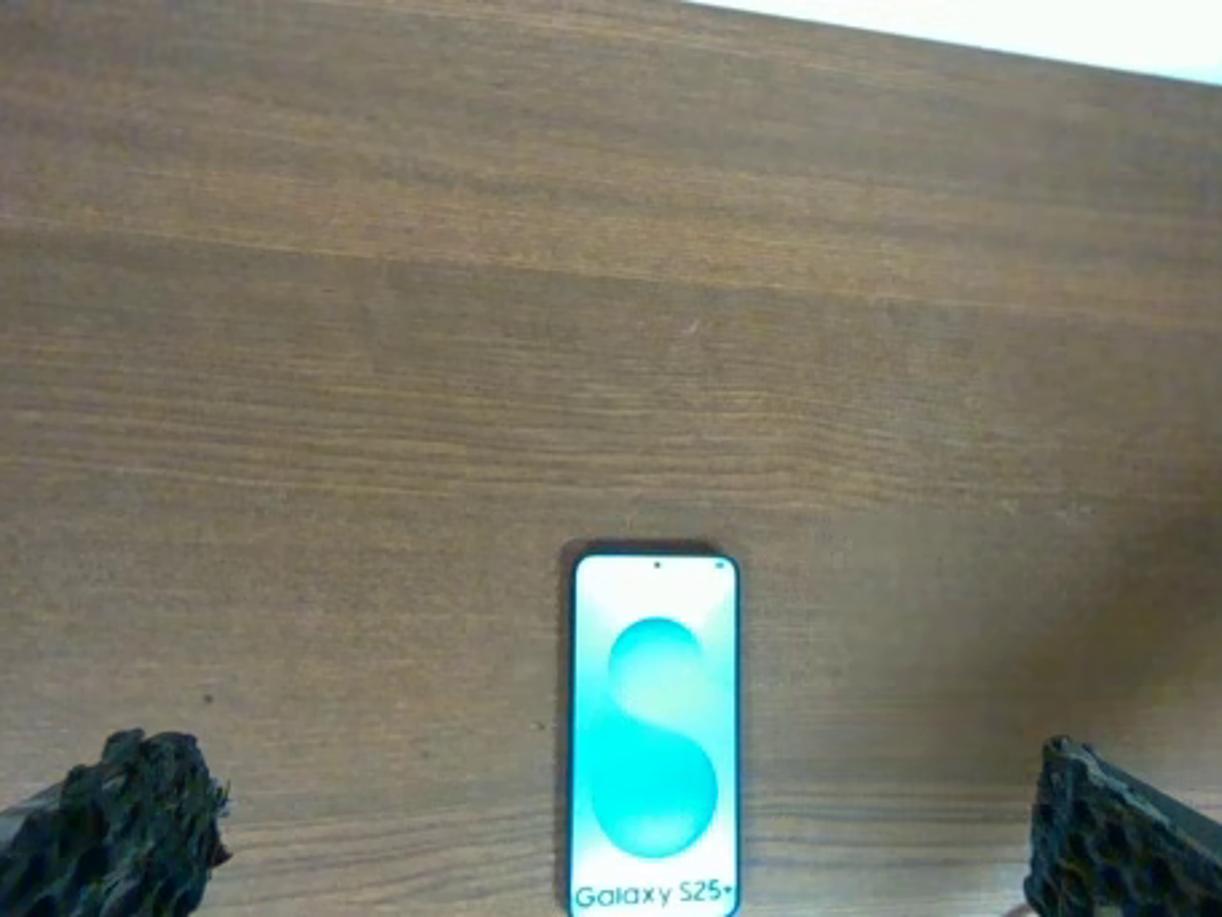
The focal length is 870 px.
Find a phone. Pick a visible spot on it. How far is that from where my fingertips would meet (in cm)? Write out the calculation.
Where the fingertips would meet: pixel (631, 792), depth: about 9.5 cm
Phone: pixel (652, 762), depth: about 37.5 cm
Forward = object depth - fingertip depth = 37.5 - 9.5 = 28.0 cm
Right of the fingertips: about 0.6 cm
Down from the fingertips: about 8.6 cm
Total distance = sqrt(forward^2 + right^2 + down^2) = sqrt(28.0^2 + 0.6^2 + 8.6^2) = 29.3 cm
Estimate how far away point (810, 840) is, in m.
0.40
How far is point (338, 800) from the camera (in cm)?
35.6
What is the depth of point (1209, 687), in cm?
44.9
